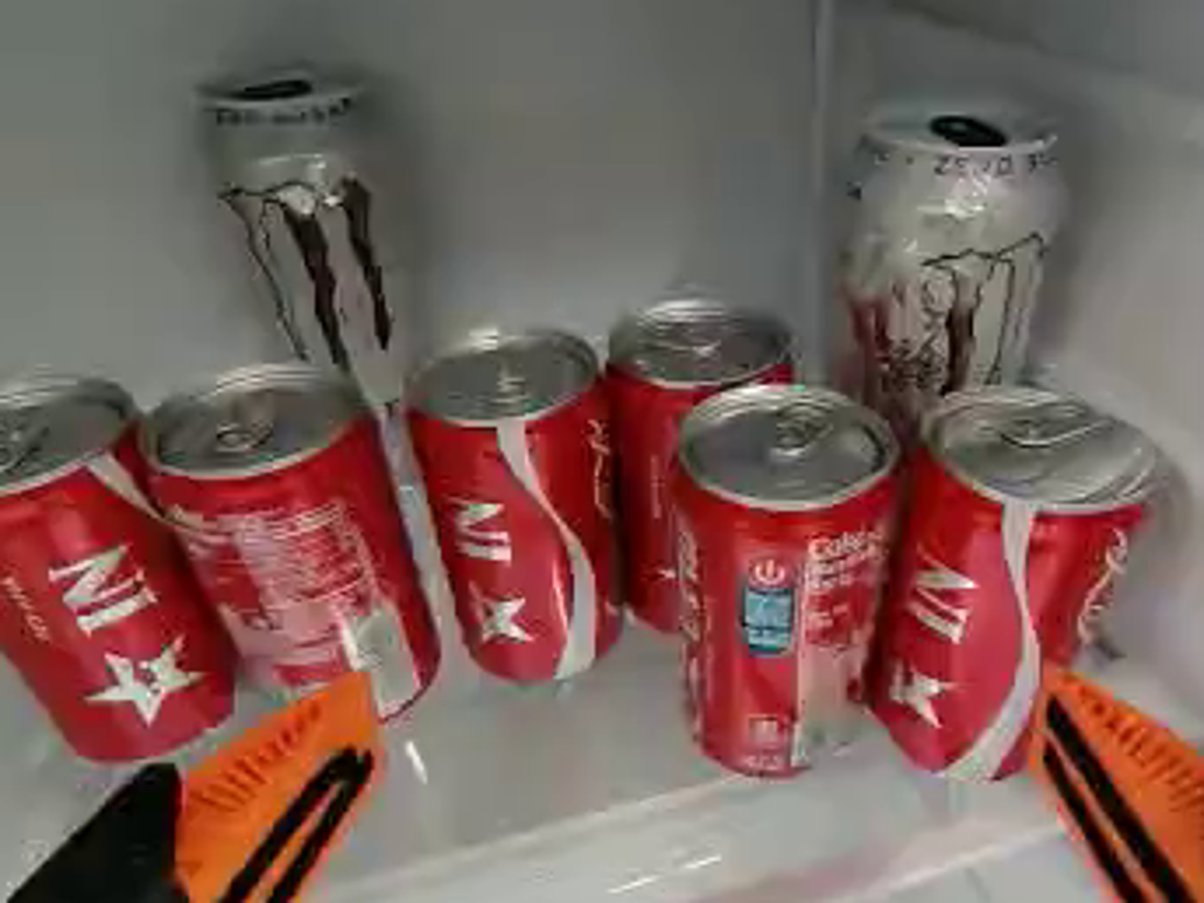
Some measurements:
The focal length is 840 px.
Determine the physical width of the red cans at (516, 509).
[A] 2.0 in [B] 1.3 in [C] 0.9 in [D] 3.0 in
A

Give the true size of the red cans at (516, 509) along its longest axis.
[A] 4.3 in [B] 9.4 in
A

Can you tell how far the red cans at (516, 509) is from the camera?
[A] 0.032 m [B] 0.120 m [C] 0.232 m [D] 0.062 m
C

